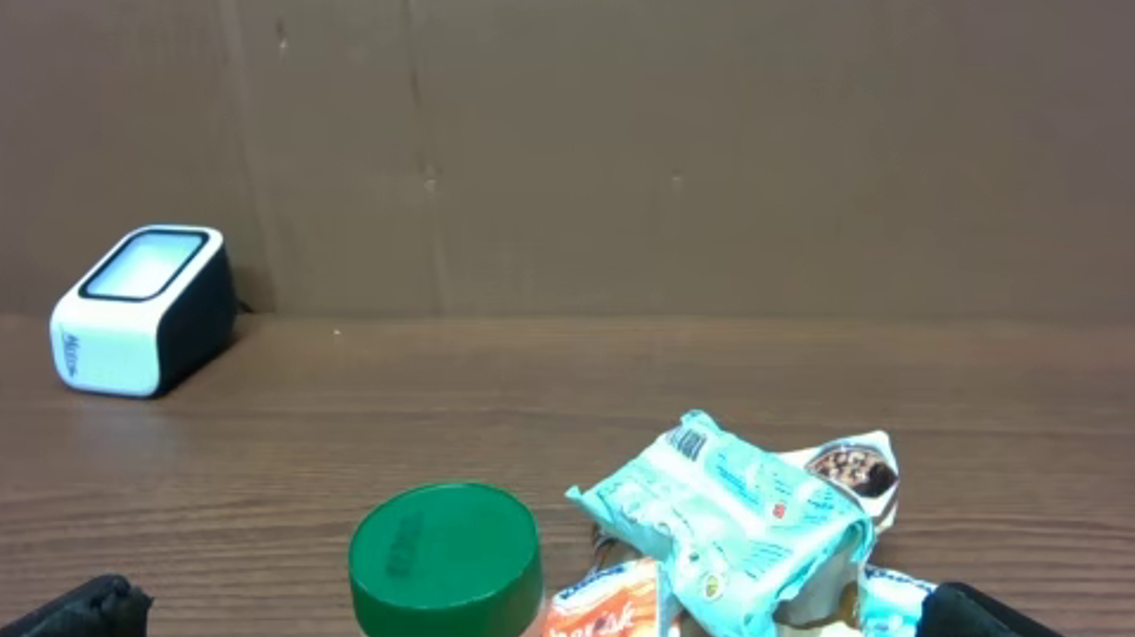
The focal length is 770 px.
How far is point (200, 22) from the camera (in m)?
0.569
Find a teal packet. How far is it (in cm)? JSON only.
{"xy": [716, 507], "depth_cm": 30.2}
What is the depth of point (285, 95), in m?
0.585
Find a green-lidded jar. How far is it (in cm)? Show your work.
Position in the image: (444, 557)
Edges: (361, 625), (539, 625)
Apparent size = 539 - 361 = 178 px
Physical size ~ 5.8 cm
Depth = focal length * physical size / apparent size = 770 * 5.8 / 178 = 25.1 cm
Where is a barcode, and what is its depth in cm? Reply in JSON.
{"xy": [685, 439], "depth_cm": 34.1}
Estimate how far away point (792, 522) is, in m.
0.280
